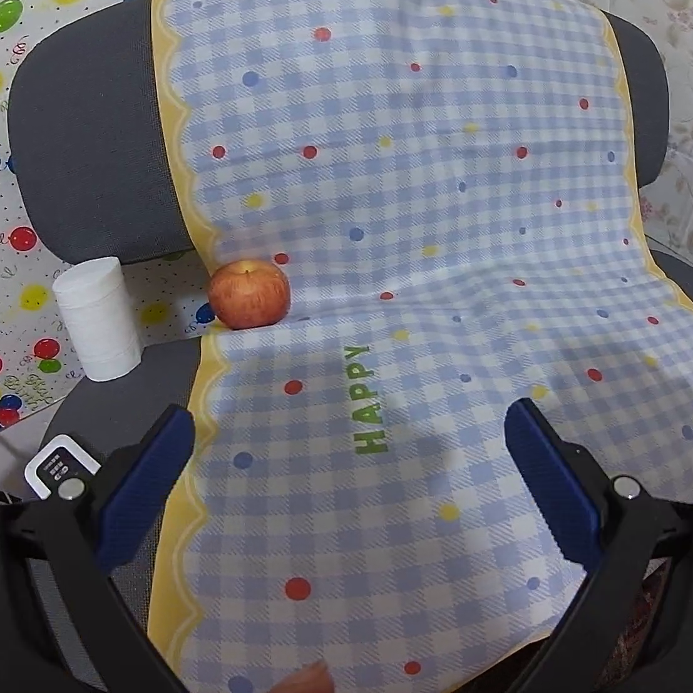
### If the photo were cut vertically halfway between the apple and the white roll, would the apple be on the left or right piece?
right

### Which way should the camera pan to push the white roll further from the centre of the view, right or left?
right

